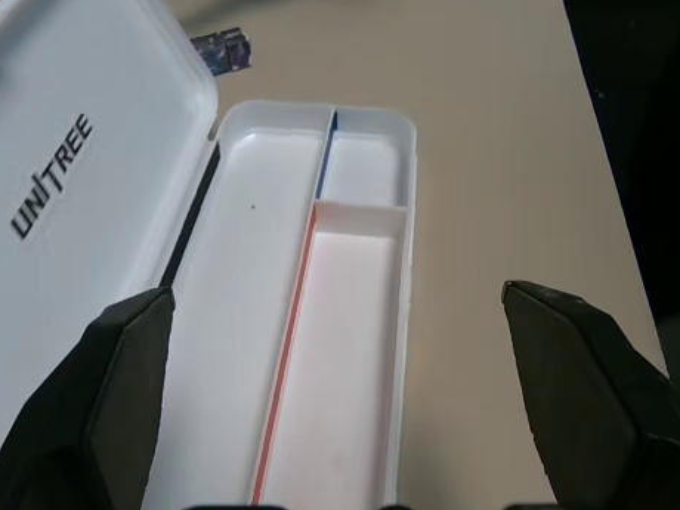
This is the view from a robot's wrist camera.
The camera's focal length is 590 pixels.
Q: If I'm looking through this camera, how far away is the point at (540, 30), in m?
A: 0.349 meters
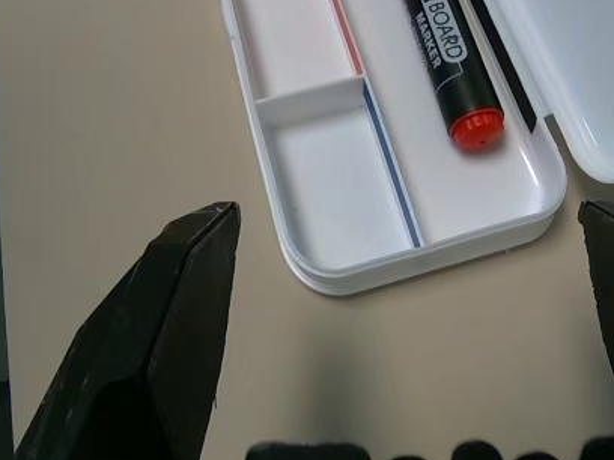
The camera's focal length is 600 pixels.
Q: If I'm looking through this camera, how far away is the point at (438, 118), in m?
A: 0.190 meters
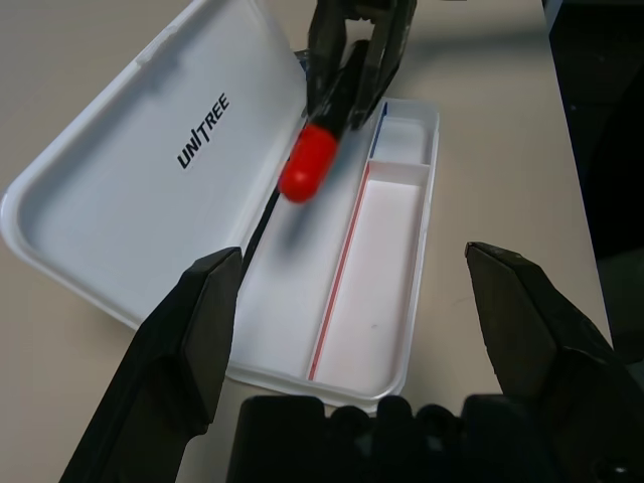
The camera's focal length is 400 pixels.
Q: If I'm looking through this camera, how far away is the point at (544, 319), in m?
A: 0.080 meters
